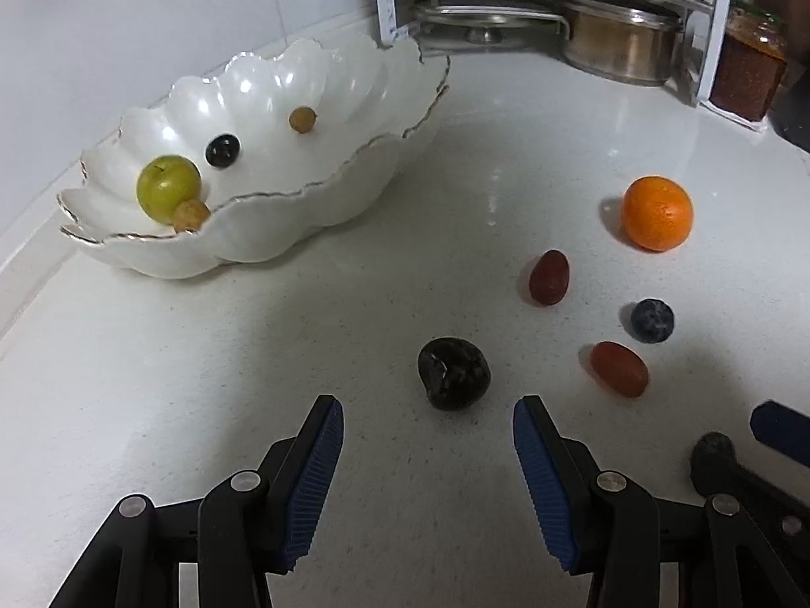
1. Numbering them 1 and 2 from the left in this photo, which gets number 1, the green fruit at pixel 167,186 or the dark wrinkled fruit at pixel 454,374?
the green fruit
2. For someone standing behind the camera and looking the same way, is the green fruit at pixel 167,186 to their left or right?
left
